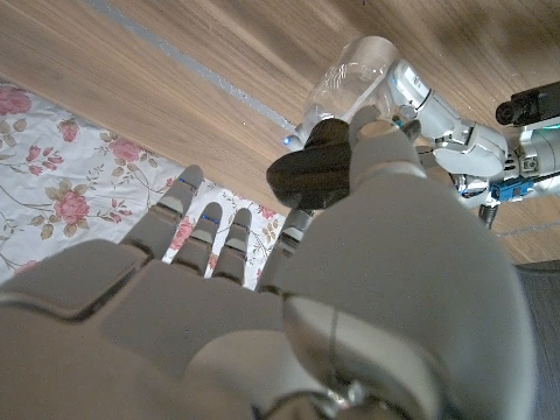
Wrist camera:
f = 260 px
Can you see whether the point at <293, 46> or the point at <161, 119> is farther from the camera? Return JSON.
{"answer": "point at <161, 119>"}
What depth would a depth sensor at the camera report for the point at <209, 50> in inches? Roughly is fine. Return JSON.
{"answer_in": 14}
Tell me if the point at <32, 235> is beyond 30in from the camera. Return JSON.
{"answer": false}
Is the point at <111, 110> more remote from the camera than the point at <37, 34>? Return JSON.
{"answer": true}
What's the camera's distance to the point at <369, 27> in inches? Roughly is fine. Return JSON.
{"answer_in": 13}
